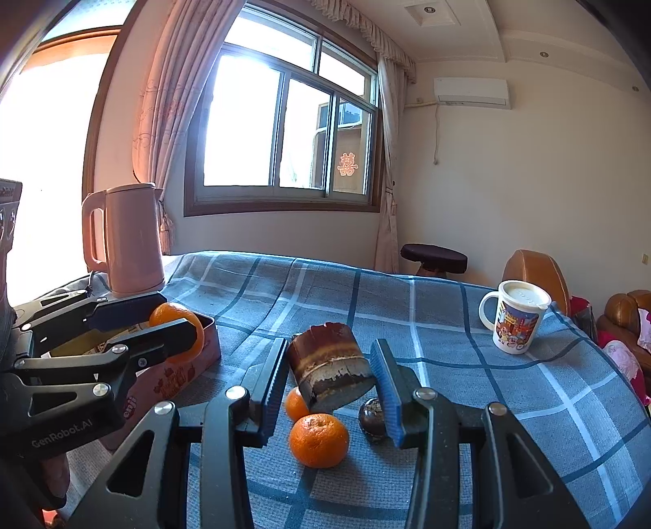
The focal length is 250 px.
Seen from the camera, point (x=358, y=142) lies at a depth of 2125 millimetres.
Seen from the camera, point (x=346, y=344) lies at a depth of 103 millimetres.
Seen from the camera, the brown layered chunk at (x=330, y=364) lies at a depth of 95 millimetres.
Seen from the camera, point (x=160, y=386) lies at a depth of 185 millimetres.
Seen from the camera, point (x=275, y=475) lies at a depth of 146 millimetres.
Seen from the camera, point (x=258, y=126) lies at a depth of 1322 millimetres.
